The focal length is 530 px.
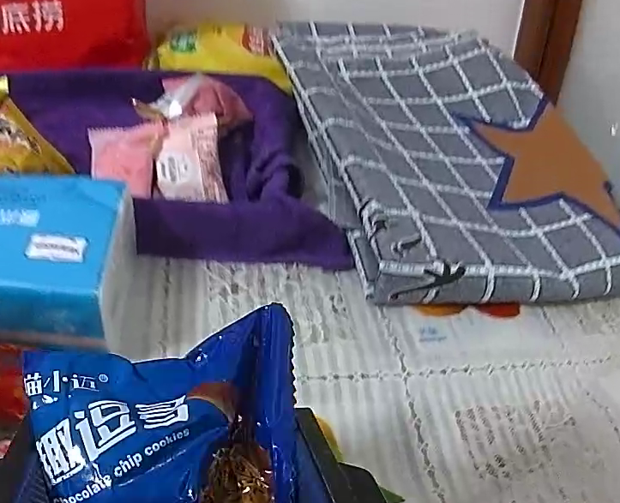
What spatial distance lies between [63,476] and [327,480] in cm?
4.9

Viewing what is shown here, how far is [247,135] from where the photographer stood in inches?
15.91

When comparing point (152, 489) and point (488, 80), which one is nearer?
point (152, 489)

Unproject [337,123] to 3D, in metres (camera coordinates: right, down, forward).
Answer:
(0.021, -0.087, 0.356)

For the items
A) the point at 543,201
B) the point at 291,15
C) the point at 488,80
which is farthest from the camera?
the point at 291,15

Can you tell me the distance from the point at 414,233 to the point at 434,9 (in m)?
0.406

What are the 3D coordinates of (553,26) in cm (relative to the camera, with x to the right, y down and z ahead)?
(31.7, -27.3, 56.5)

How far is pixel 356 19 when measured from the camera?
0.573m

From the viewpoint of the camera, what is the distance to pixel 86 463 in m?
0.085

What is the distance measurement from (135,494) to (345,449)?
0.158 m

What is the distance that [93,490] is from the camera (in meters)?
0.084

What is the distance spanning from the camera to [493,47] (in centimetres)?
49.7

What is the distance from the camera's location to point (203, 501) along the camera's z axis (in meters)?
0.094

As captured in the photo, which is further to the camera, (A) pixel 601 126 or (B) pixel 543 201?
(A) pixel 601 126

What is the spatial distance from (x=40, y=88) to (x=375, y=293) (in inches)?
13.71

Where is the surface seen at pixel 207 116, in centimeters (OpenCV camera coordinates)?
(-6.9, -9.4, 35.6)

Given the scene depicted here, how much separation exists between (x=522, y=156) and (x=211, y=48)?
0.298 m

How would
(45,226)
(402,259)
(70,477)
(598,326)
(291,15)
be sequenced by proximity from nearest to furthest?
(70,477)
(45,226)
(402,259)
(598,326)
(291,15)

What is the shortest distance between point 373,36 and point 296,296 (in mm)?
330

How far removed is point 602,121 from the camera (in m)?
0.532

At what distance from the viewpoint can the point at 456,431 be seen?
0.246 meters

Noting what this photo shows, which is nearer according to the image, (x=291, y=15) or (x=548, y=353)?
(x=548, y=353)

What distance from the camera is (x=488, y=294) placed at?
305 millimetres
